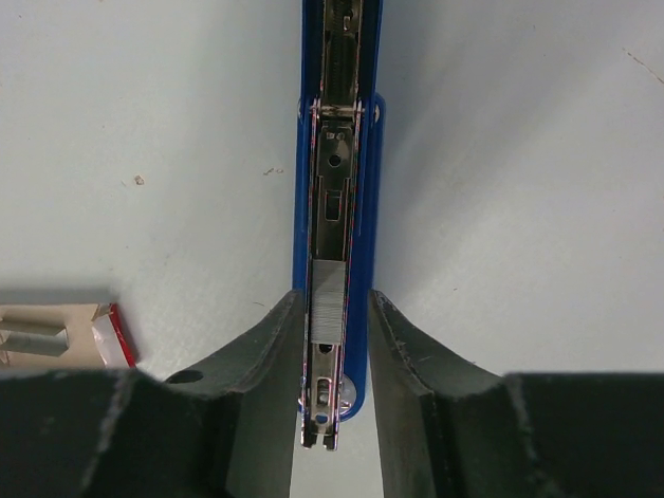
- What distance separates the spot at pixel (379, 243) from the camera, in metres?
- 0.174 metres
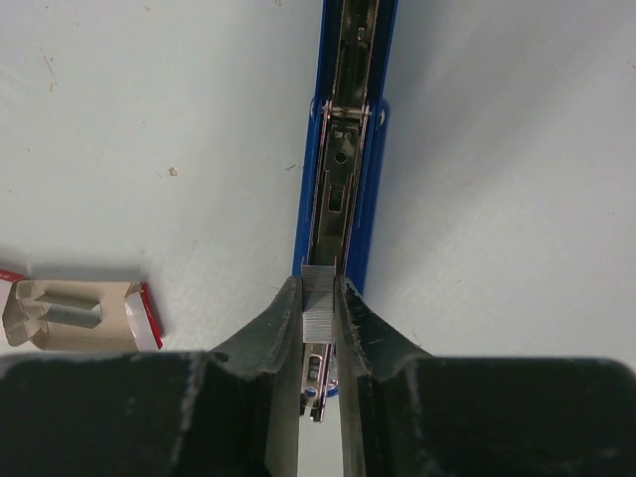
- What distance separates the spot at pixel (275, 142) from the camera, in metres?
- 0.174 metres
